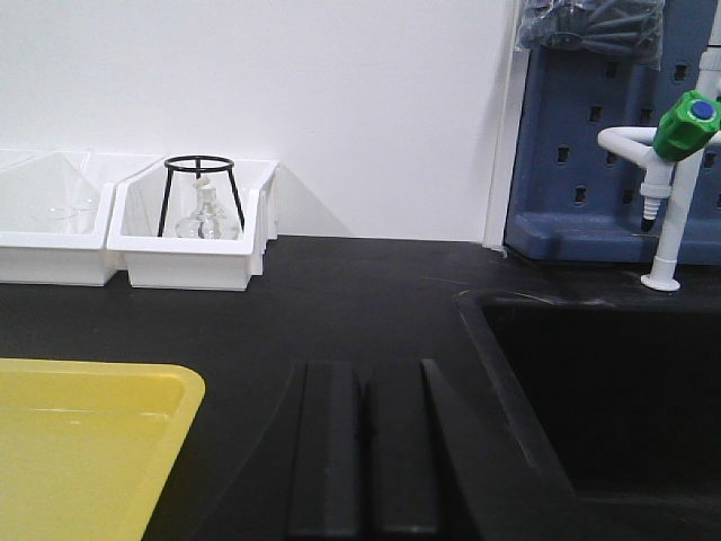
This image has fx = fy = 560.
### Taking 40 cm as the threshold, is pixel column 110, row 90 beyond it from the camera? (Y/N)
Y.

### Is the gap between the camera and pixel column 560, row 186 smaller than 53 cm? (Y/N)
N.

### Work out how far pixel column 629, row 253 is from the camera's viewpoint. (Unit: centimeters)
72.8 cm or so.

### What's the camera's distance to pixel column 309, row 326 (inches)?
I'd say 22.0 in.

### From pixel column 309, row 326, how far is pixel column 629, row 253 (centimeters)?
It comes to 44.2 cm.

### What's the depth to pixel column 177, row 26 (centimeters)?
About 72.8 cm.

